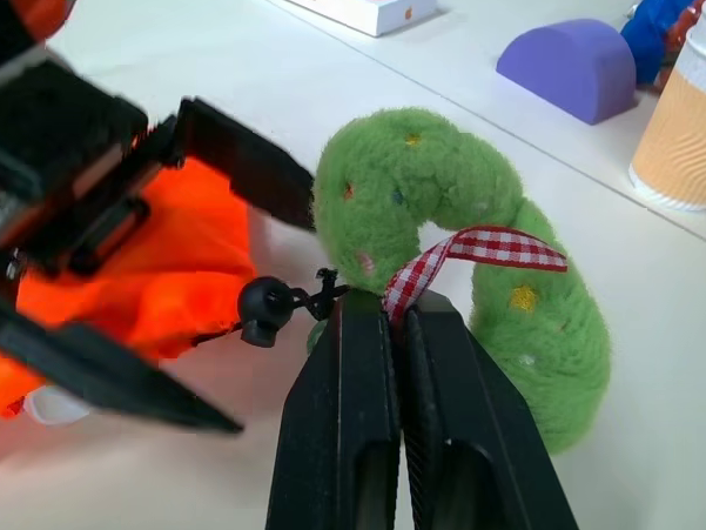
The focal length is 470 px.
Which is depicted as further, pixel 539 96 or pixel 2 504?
pixel 539 96

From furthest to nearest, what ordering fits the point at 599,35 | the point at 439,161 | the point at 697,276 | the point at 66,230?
1. the point at 599,35
2. the point at 697,276
3. the point at 66,230
4. the point at 439,161

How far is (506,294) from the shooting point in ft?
0.340

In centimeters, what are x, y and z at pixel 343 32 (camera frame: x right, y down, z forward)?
(-0.9, -22.1, 43.5)

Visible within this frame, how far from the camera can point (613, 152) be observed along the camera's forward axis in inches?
12.95

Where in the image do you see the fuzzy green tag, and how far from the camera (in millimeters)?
(442, 182), 95 millimeters

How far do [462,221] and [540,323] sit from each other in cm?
2.8

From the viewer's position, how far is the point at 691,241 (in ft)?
0.909

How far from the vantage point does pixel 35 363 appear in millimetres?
109

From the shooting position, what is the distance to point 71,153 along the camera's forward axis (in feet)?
0.369

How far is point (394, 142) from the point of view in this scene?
9.3 cm

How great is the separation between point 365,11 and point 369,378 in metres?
0.429

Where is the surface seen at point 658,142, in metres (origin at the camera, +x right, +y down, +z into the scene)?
(0.186, -0.074, 0.282)

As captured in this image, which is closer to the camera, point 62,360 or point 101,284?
point 62,360

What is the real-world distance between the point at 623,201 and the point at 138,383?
301 millimetres

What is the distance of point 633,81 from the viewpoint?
35.7 centimetres

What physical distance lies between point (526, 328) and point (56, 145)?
12.0cm

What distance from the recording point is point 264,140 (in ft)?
0.528
